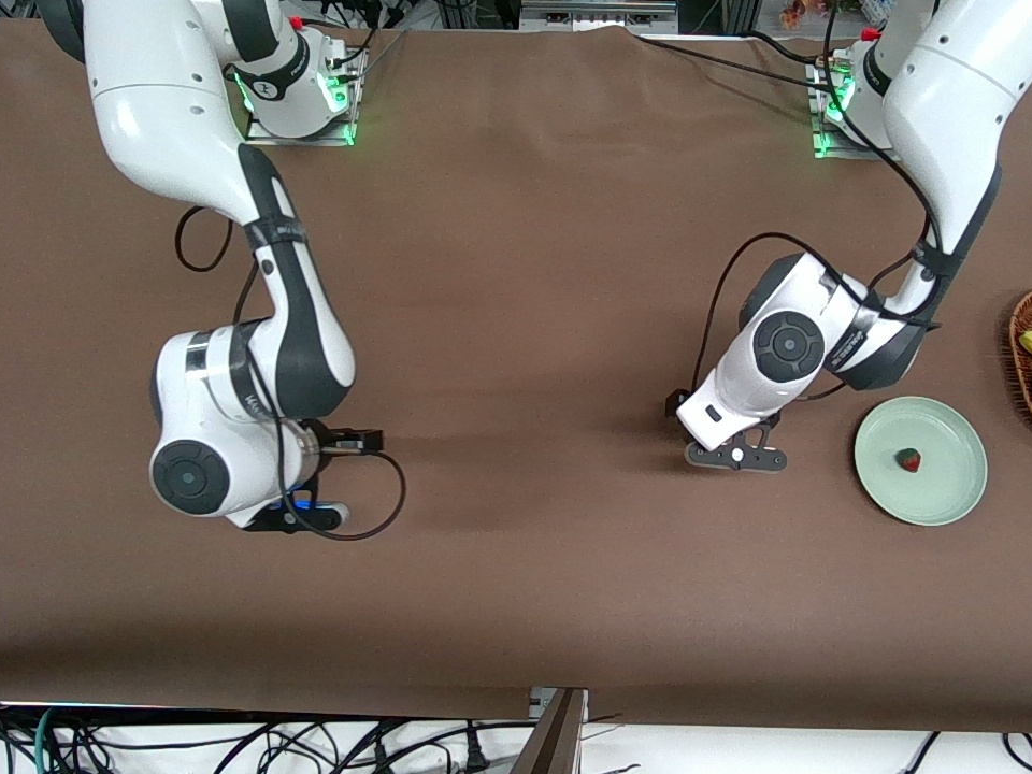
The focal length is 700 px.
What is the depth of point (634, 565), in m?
1.020
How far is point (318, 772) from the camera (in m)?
0.941
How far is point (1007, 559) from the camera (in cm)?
102.8
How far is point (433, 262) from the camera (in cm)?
118.2
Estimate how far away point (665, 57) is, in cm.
128.4
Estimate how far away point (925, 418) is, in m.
1.085
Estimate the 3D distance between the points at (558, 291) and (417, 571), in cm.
49.2
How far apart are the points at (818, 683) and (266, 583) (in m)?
0.795
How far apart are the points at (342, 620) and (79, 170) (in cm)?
93.4
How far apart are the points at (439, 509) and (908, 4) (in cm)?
100.0
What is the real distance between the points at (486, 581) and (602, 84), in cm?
89.5
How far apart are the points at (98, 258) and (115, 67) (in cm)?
72.2
